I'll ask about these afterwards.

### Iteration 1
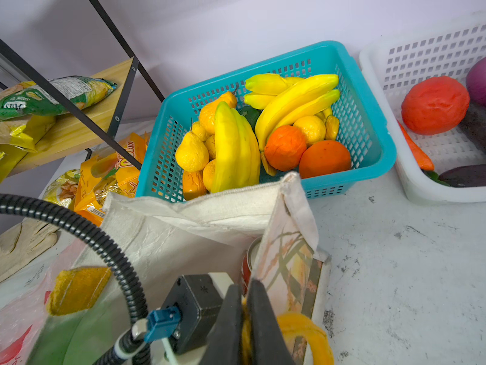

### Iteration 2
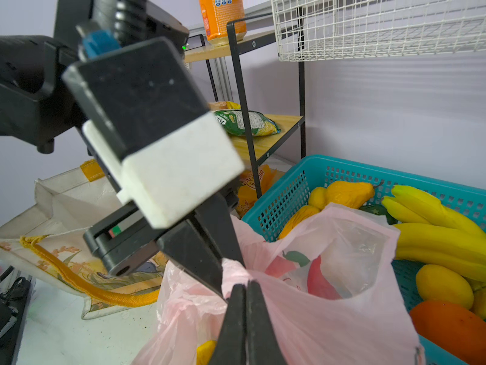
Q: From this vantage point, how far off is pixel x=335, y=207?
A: Roughly 16.9 cm.
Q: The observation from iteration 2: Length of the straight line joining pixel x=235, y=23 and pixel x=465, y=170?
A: Roughly 42.7 cm.
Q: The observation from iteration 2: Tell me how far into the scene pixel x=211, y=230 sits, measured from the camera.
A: Roughly 12.6 cm.
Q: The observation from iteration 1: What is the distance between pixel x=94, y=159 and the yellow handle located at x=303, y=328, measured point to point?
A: Roughly 49.6 cm.
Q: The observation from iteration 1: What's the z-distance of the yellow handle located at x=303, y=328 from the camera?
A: Roughly 9.9 cm.
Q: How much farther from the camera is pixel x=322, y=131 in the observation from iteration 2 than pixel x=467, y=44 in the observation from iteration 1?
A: 23.7 cm.
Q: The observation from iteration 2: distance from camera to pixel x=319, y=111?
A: Roughly 51.9 cm.
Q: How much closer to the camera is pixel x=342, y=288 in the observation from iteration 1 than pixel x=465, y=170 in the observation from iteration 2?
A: 6.7 cm.
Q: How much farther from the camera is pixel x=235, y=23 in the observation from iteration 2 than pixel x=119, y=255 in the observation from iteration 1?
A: 16.2 cm.
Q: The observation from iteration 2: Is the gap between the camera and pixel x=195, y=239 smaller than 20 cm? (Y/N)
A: Y.
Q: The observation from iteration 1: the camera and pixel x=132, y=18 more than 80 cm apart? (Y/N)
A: N.
